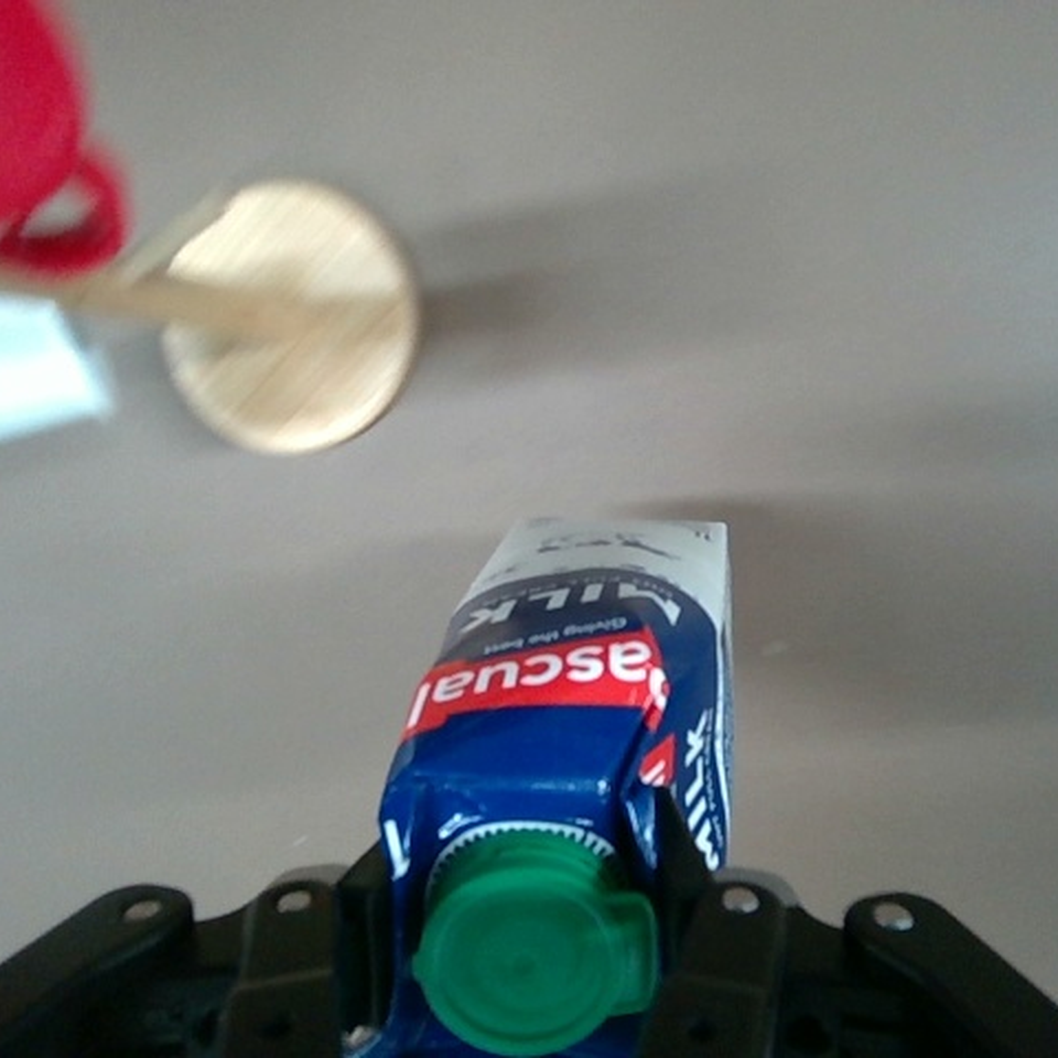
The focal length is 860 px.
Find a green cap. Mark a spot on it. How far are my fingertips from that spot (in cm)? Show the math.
Where the fingertips would meet: at (546, 861), depth: about 16.4 cm
Green cap: at (536, 948), depth: about 11.9 cm
Forward = object depth - fingertip depth = 11.9 - 16.4 = -4.5 cm
Right of the fingertips: about 0.1 cm
Down from the fingertips: about -0.5 cm
Total distance = sqrt(forward^2 + right^2 + down^2) = sqrt((-4.5)^2 + 0.1^2 + (-0.5)^2) = 4.5 cm
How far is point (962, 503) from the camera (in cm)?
39.5
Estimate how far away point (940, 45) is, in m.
0.368
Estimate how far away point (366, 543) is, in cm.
43.3
